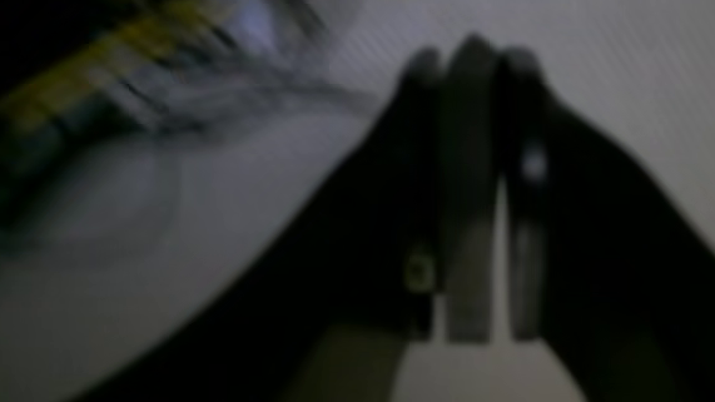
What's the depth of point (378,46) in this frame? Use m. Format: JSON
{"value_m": 0.74}
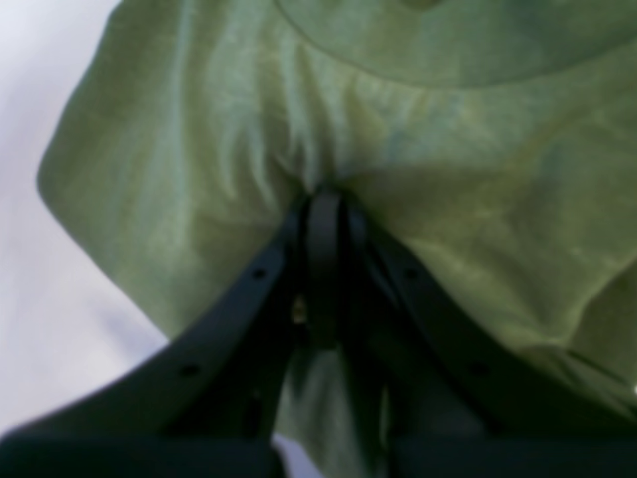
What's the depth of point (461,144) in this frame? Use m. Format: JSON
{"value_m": 0.11}
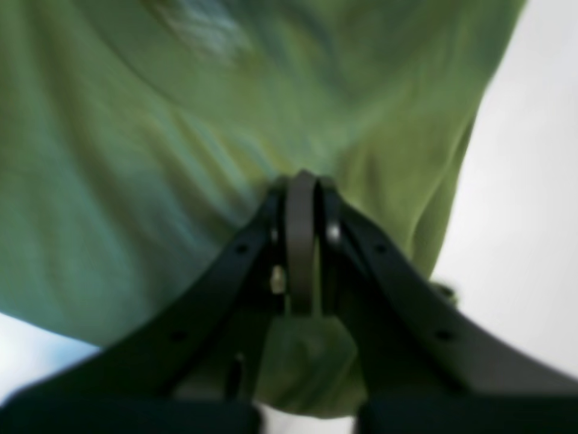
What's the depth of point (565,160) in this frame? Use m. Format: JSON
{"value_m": 0.15}
